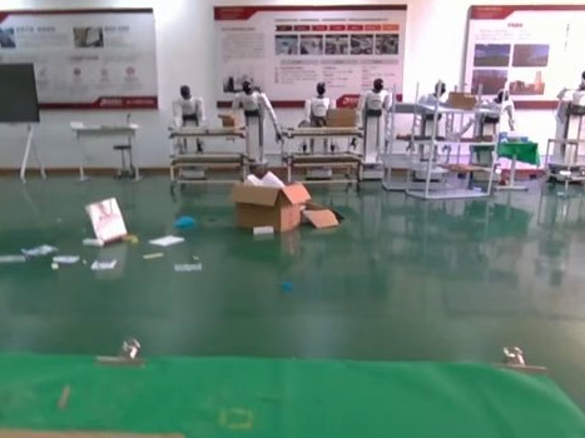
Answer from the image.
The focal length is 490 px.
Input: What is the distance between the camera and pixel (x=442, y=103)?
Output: Seen from the camera, pixel (x=442, y=103) lies at a depth of 6689 mm.
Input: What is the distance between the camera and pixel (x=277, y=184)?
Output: Seen from the camera, pixel (x=277, y=184) lies at a depth of 4396 mm.
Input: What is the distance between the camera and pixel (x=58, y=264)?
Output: Seen from the camera, pixel (x=58, y=264) lies at a depth of 3507 mm.
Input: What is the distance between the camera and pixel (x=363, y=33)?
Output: Seen from the camera, pixel (x=363, y=33) lies at a depth of 7636 mm.
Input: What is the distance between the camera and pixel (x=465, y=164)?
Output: Seen from the camera, pixel (x=465, y=164) lies at a depth of 7237 mm.
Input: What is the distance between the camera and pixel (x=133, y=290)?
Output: Seen from the camera, pixel (x=133, y=290) lies at a depth of 3049 mm.
